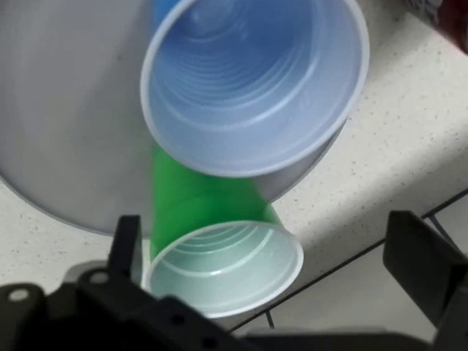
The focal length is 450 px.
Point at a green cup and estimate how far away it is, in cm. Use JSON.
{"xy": [225, 254], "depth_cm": 31.3}
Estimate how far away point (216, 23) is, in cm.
28.2
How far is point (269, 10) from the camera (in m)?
0.25
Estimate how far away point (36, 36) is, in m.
0.28
